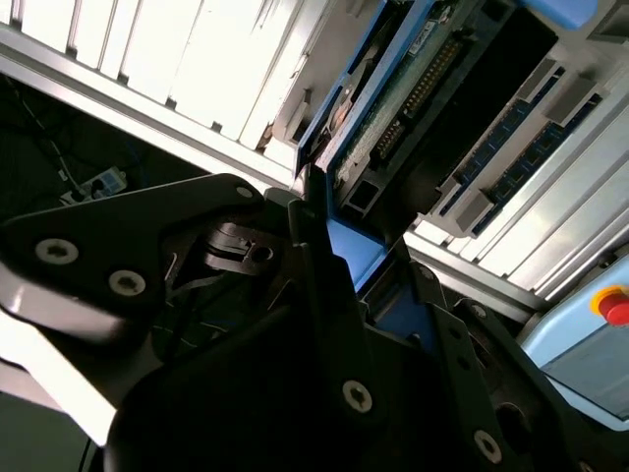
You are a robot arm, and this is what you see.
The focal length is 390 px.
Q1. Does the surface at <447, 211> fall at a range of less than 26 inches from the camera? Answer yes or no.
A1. yes

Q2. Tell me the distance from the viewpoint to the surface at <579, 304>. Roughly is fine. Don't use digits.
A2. fifteen inches

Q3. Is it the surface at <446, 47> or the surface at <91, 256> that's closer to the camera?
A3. the surface at <91, 256>

